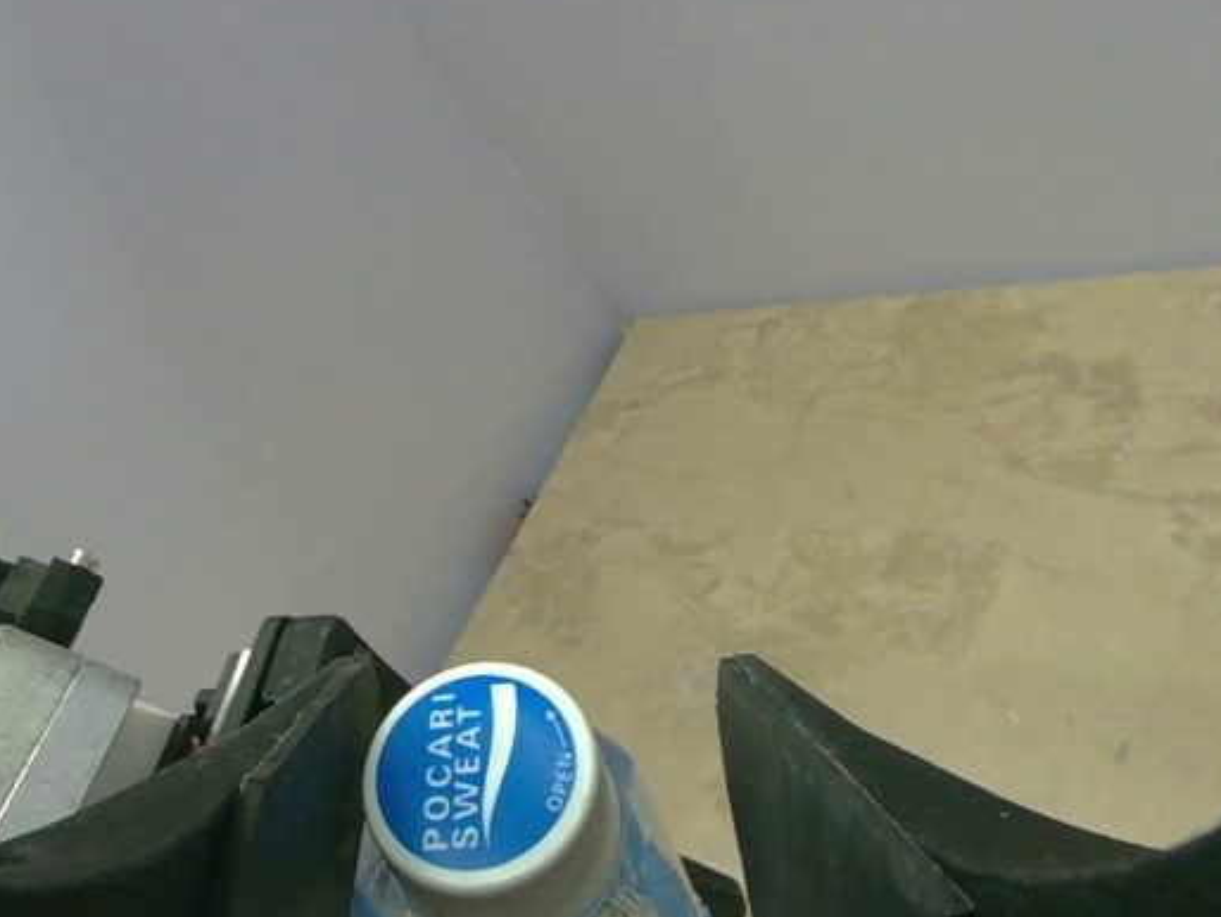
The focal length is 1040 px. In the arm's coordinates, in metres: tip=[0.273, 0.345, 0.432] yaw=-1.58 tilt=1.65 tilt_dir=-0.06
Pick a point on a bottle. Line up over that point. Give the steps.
Bottle: at (526, 896)
Where the gripper would land: below the picture
Offset right in the picture ≈ 0.000 m
Offset up in the picture ≈ -0.033 m (as if seen from straight overhead; perspective puts the point's pixel above the landing spot)
Picture right, in the arm's axes = (cos(yaw), sin(yaw)) = (cos(-1.58), sin(-1.58)) = (-0.009, -1.000)
Picture up, in the arm's axes = (-sin(yaw), cos(yaw)) = (1.000, -0.009)
Move = offset right · picture right + offset up · picture up = 0.000 · (-0.009, -1.000) + (-0.033) · (1.000, -0.009) = (-0.033, 0.000) m
New position = tip + move = (0.273, 0.345) + (-0.033, 0.000) = (0.240, 0.345) m
Distance to move = √((-0.033)² + 0.000²) = 0.033 m
Already lined up (within 0.02 m)? 0.033 ≥ 0.02, so no
